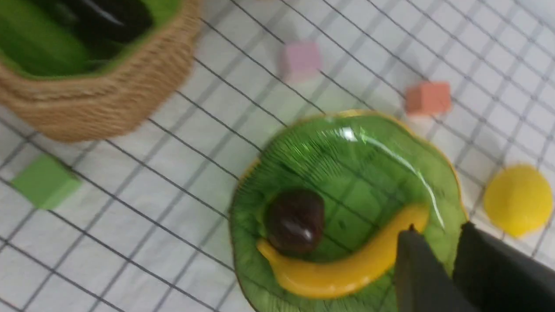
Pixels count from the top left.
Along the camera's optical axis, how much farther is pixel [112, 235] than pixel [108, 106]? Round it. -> 8 centimetres
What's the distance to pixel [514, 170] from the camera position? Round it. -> 40 centimetres
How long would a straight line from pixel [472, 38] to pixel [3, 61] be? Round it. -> 49 centimetres
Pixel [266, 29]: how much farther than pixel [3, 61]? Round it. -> 18 centimetres
